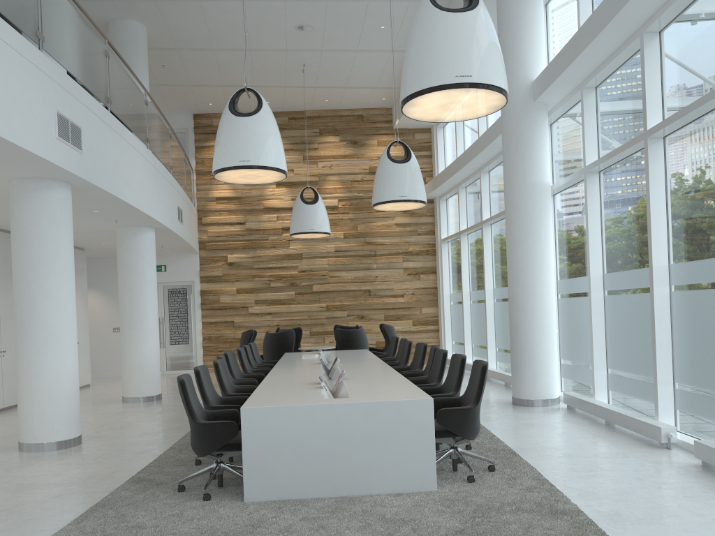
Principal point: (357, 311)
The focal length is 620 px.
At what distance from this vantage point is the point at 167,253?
15.7 m

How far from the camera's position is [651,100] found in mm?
6413

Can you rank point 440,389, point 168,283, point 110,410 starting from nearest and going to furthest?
point 440,389 < point 110,410 < point 168,283

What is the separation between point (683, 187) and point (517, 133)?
10.2 feet

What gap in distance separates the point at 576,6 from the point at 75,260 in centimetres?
1082

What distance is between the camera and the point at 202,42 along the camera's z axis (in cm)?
1186

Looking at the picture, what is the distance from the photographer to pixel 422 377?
7451mm

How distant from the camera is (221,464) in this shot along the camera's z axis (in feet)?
16.9

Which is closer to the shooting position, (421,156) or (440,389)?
(440,389)

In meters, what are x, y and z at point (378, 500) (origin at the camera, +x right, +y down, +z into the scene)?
(0.15, 1.43, 4.66)

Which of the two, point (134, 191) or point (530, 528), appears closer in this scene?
point (530, 528)

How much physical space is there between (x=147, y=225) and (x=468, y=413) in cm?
772

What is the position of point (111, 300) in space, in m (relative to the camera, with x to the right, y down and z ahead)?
(-6.34, -0.27, 15.94)

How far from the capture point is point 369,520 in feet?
13.9

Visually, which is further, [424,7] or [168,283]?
[168,283]

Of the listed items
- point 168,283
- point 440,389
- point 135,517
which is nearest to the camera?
point 135,517

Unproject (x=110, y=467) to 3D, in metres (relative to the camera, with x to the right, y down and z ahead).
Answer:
(-2.44, 1.55, 6.13)

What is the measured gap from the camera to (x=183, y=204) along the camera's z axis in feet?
43.3

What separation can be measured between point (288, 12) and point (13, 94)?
6376 mm

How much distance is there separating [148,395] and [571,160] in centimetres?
790

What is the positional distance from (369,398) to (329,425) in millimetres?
398

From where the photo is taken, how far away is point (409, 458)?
15.9 ft

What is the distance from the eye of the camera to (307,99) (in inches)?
600
